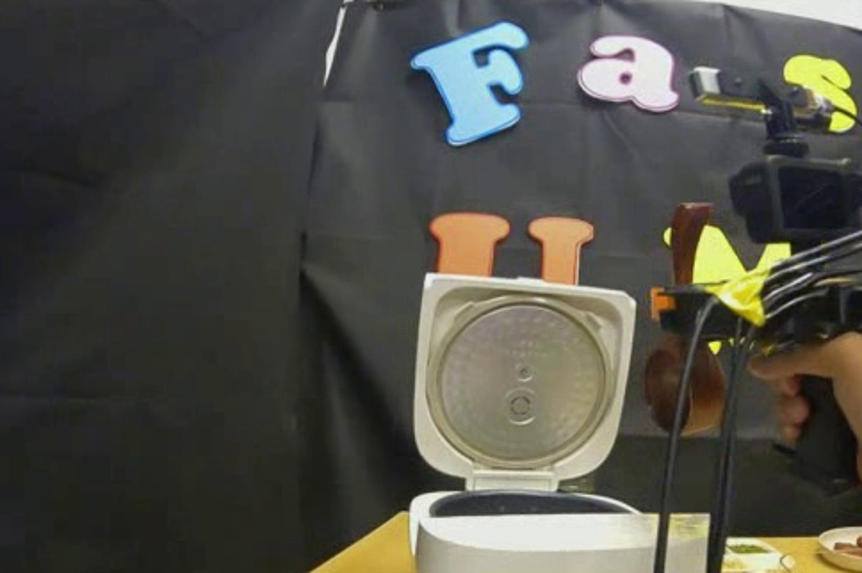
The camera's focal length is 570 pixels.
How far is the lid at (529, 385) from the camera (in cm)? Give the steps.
Actual span ≈ 21.9 cm
Edges: (416, 378), (622, 392)
Apparent span = √((622 - 416)² + (392 - 378)²) = 206 px
Depth = focal length × actual span / apparent span = 570 × 21.9 / 206 = 60.6 cm
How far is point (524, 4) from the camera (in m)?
1.044
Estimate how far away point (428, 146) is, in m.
1.060
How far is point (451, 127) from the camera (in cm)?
105.5
